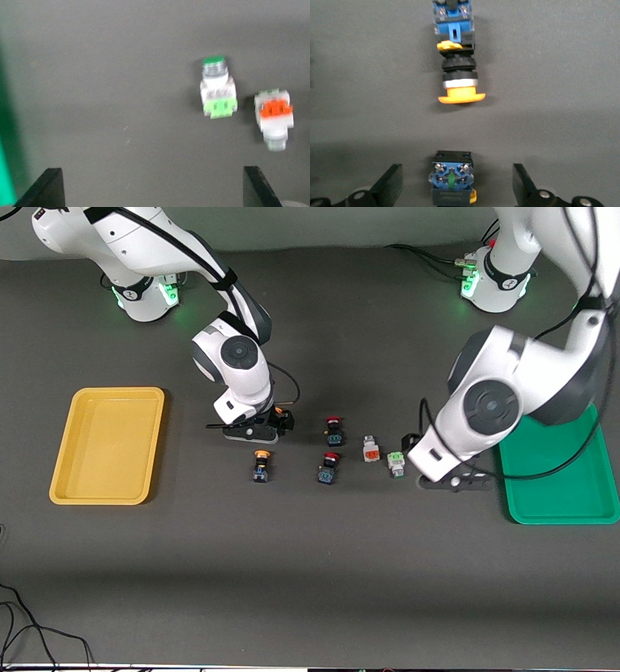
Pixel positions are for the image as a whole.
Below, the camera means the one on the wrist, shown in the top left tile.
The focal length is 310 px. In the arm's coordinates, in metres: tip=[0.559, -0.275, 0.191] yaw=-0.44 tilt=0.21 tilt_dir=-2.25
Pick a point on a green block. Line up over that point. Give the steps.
Green block: at (218, 91)
Spot straight below the gripper: (173, 75)
Offset right in the picture: about 0.049 m
Offset up in the picture: about -0.009 m
Picture right, in the arm's axes = (cos(yaw), sin(yaw)) = (cos(-0.44), sin(-0.44)) = (0.905, -0.426)
Picture up, in the arm's axes = (-sin(yaw), cos(yaw)) = (0.426, 0.905)
Move = offset right * picture right + offset up * picture up = 0.049 * (0.905, -0.426) + (-0.009) * (0.426, 0.905) = (0.041, -0.029) m
New position = tip + move = (0.559, -0.275) + (0.041, -0.029) = (0.600, -0.304) m
Distance to move = sqrt(0.041^2 + (-0.029)^2) = 0.050 m
Lined up before the move (within 0.02 m)? 0.050 >= 0.02, so no
